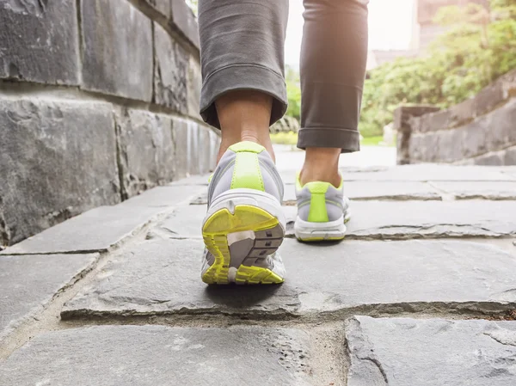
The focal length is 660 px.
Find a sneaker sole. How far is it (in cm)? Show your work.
Location: (240, 231)
Opposite edges: (232, 282), (250, 205)
Size in the image = √((250 − 232)² + (282 − 205)²) = 79 px
Actual size ≈ 9.5 cm
Distance = focal length × actual size ÷ size in the image = 660 × 9.5 ÷ 79 = 79.4 cm
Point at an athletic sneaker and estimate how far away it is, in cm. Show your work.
Location: (244, 218)
Opposite edges: (241, 282), (248, 143)
Size in the image = √((248 − 241)² + (282 − 143)²) = 139 px
Actual size ≈ 17.0 cm
Distance = focal length × actual size ÷ size in the image = 660 × 17.0 ÷ 139 = 80.7 cm
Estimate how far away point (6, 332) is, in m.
0.78
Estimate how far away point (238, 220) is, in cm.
77.3
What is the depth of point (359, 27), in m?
1.08
